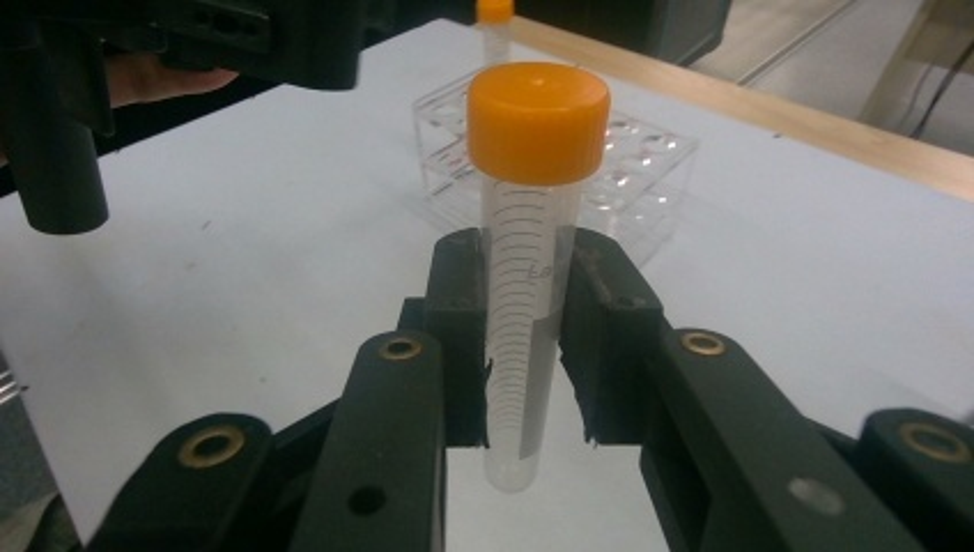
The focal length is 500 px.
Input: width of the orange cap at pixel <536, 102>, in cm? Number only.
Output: 2
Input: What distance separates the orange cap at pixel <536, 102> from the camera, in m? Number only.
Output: 0.06
